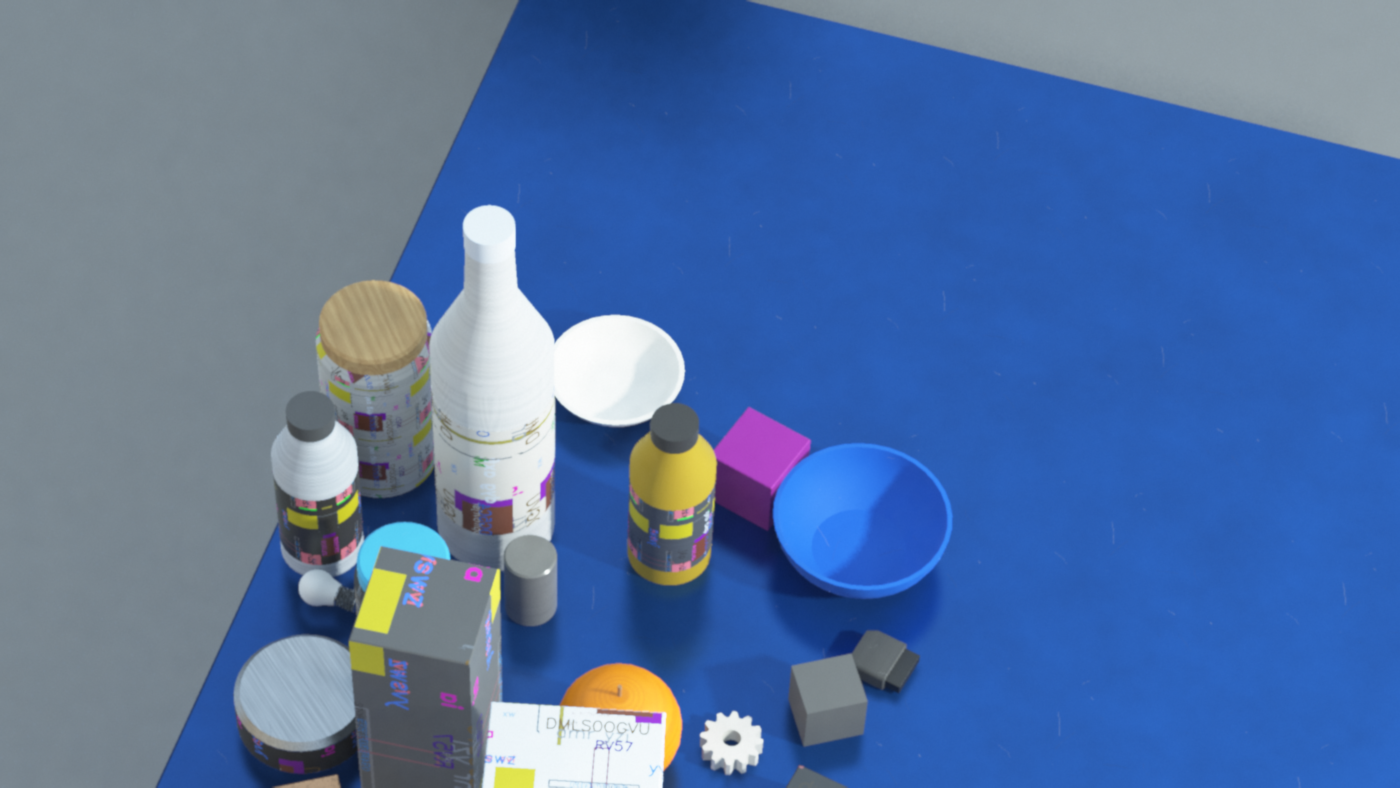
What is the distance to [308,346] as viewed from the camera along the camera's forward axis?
3.133 metres

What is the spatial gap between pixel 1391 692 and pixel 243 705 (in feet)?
2.371

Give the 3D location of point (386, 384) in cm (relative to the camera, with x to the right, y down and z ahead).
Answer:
(-19.6, -0.6, 219.8)

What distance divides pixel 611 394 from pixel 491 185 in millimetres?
204

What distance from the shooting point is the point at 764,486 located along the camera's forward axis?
7.411ft

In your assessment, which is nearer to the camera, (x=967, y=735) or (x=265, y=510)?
(x=967, y=735)

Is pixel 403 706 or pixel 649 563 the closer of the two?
pixel 403 706

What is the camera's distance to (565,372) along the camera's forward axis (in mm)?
2354

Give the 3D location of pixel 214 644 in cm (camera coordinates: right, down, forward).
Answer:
(-40.5, 20.9, 294.0)

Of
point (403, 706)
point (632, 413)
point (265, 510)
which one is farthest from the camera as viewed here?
point (265, 510)

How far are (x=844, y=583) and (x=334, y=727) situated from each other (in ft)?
1.092

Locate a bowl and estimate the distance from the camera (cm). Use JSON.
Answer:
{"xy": [616, 370], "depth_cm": 236.5}

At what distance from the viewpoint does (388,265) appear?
3.192m

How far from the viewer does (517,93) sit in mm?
2518

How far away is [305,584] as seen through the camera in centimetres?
223.3

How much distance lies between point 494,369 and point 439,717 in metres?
0.216

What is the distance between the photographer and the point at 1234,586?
228.0cm

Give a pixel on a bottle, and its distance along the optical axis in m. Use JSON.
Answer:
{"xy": [671, 498], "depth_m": 2.190}

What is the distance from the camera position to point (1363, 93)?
3.359m
